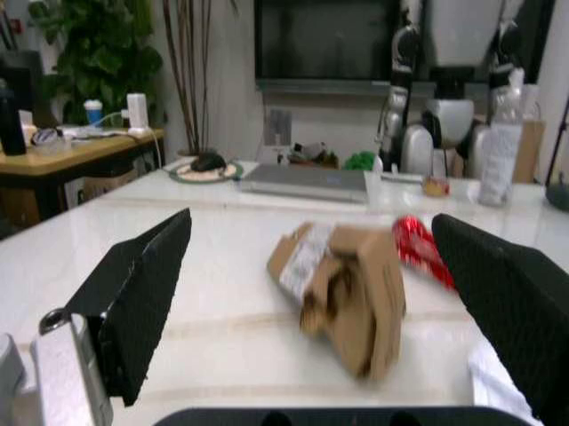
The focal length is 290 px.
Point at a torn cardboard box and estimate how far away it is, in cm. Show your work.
Pixel: (340, 271)
Opposite edges: (292, 296), (405, 306)
Apparent size = √((405 - 292)² + (306 - 296)²) = 113 px
Actual size ≈ 11.5 cm
Distance = focal length × actual size / apparent size = 290 × 11.5 / 113 = 29.5 cm
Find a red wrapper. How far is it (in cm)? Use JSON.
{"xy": [418, 250], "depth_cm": 40.9}
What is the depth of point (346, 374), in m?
0.28
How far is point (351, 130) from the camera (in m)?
2.38
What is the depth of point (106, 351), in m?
0.07
